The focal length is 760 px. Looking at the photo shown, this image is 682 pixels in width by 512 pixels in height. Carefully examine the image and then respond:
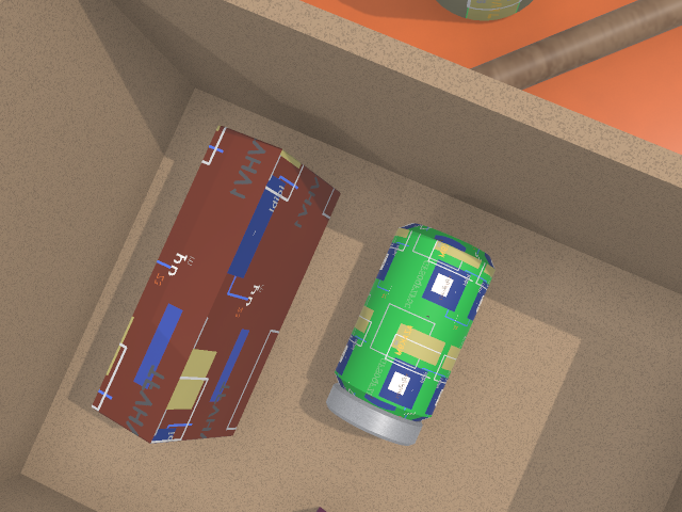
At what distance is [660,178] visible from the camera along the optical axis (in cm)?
26.2

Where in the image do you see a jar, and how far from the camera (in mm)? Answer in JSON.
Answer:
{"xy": [409, 333], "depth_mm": 419}

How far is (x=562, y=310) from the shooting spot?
47.4 cm

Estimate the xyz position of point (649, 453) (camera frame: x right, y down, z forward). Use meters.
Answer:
(0.189, 0.121, 0.463)

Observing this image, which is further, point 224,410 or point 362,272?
point 362,272

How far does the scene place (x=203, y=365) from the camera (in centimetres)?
40.8

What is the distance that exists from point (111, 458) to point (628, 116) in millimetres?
398

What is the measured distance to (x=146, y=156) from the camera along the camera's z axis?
476 millimetres

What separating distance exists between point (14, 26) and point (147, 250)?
0.217m

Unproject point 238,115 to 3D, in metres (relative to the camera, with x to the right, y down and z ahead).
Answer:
(-0.068, -0.093, 0.500)

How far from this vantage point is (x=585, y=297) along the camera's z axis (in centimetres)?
47.3

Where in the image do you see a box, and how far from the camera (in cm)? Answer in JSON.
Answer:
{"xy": [217, 292], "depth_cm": 39.3}

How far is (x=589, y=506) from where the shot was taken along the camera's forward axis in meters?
0.464

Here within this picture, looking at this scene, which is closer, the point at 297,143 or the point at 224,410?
the point at 224,410

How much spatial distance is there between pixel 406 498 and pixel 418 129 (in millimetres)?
246

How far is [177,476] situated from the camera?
48.8 cm

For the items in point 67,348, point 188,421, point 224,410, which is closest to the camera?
point 188,421

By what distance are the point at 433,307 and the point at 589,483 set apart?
0.517 ft

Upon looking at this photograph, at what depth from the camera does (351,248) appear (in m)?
0.488
